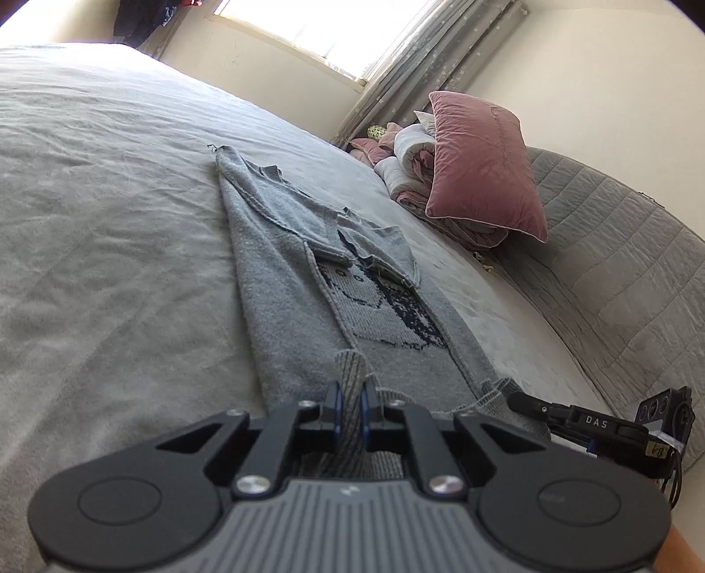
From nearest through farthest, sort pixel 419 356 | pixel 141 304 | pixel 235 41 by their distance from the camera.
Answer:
pixel 141 304
pixel 419 356
pixel 235 41

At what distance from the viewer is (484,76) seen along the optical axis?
204.5 cm

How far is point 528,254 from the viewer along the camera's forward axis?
1.11 meters

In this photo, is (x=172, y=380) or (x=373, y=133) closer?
(x=172, y=380)

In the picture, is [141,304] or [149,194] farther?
[149,194]

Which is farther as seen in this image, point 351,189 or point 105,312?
point 351,189

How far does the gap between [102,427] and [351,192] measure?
73.1 centimetres

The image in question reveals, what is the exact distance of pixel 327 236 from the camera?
1.216ft

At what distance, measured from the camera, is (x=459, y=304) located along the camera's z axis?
53.0cm

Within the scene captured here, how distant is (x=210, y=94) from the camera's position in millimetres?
908

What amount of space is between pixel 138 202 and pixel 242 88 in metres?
2.46

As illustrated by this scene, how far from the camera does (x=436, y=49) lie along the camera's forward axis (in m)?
1.91

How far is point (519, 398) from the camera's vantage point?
0.893ft

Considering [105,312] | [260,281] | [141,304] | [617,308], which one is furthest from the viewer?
[617,308]

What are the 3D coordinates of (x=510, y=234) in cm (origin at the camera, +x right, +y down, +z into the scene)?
(66.8, -31.3, 122.2)

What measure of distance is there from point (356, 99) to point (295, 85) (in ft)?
1.61

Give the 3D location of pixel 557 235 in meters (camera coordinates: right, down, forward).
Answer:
(0.783, -0.282, 1.040)

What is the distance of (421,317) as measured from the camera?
13.87 inches

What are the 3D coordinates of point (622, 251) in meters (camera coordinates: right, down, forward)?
(0.920, -0.198, 0.809)

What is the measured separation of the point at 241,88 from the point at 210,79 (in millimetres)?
271

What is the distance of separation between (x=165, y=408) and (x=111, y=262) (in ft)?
0.32

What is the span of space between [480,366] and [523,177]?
33.95 inches

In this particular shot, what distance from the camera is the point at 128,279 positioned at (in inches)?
6.06
